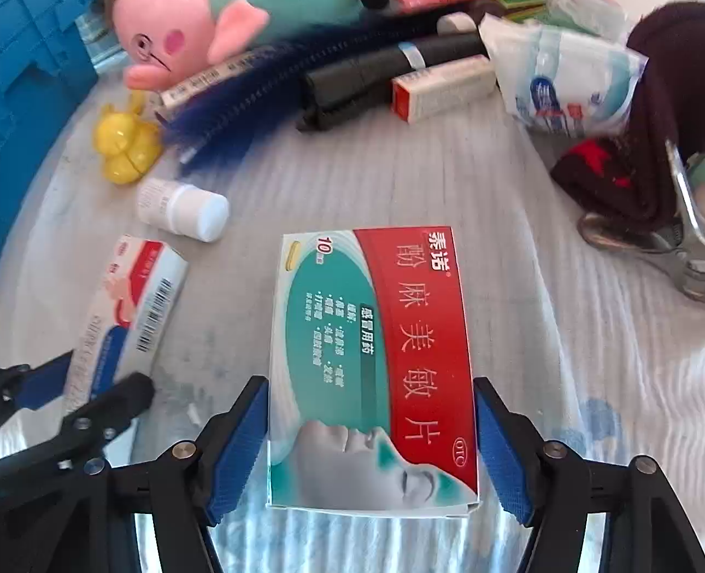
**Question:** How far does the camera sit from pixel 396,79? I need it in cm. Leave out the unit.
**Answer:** 19

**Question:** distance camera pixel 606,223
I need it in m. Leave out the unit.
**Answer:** 0.15

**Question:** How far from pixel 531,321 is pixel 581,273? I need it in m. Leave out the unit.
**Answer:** 0.04

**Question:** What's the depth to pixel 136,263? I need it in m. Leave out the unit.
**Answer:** 0.17

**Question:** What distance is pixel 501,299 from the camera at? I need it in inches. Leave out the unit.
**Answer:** 6

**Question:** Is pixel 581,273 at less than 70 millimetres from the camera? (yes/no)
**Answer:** No

